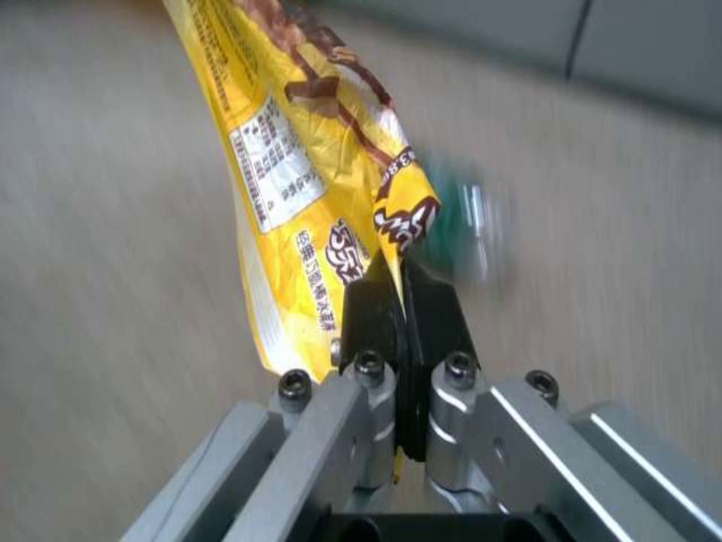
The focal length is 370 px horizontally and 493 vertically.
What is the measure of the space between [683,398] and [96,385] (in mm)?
473

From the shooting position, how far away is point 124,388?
26.6 cm

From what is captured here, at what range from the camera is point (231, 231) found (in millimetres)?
384

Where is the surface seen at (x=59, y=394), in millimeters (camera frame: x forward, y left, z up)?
(258, 215, -65)

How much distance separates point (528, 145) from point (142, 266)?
556mm

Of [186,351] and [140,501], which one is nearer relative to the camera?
[140,501]

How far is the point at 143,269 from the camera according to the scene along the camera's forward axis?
1.108ft

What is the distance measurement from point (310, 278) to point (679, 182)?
2.199ft

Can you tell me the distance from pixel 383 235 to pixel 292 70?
0.068m

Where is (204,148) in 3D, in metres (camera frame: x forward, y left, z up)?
(0.478, 0.207, 0.121)

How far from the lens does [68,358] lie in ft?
0.902

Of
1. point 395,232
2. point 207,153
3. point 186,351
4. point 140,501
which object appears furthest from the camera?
point 207,153

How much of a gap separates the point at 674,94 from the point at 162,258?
0.810 meters

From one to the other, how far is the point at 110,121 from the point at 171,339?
334 mm

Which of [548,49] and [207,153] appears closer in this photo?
[207,153]

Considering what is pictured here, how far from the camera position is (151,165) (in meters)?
0.442

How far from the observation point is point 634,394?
1.017 ft

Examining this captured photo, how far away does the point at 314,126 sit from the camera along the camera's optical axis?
161 millimetres

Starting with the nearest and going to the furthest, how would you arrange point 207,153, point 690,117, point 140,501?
1. point 140,501
2. point 207,153
3. point 690,117

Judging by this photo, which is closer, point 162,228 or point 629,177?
point 162,228

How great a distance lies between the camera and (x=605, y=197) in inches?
20.21

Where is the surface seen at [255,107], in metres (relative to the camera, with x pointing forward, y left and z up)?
(0.174, 0.051, 0.059)

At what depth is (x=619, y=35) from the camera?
2.066 feet
